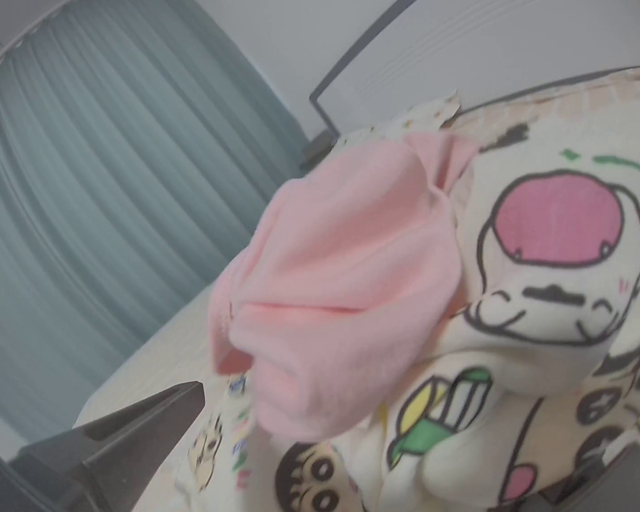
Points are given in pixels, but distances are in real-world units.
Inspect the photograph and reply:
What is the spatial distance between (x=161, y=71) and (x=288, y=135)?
3.053ft

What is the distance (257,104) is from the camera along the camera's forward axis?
132.7 centimetres

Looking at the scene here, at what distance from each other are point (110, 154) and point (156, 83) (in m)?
0.51

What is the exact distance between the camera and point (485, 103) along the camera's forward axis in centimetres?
56.7

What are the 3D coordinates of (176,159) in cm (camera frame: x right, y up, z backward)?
(-81.6, 56.5, -114.8)

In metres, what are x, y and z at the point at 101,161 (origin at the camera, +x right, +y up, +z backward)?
(-1.224, 0.558, -0.945)

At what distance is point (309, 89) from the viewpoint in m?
1.14

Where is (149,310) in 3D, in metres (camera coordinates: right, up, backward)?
(-1.004, -0.314, -1.145)

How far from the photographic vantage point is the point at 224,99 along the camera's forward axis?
1.23 m

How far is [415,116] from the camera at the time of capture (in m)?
0.63

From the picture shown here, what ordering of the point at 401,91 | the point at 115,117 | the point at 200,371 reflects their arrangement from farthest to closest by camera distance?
the point at 115,117 → the point at 401,91 → the point at 200,371

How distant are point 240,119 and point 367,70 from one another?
853 mm

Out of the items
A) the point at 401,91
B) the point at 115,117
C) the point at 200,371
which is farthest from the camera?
the point at 115,117

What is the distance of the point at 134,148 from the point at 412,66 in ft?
4.66

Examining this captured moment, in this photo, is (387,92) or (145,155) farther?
(145,155)

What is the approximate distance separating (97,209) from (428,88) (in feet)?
5.49

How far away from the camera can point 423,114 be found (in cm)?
63.2

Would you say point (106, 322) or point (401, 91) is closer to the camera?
point (401, 91)

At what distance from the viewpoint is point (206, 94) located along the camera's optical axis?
1175mm

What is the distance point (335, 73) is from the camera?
3.003 feet

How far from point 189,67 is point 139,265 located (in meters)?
1.26

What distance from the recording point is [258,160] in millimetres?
1369

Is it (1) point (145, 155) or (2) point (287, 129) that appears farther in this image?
(2) point (287, 129)
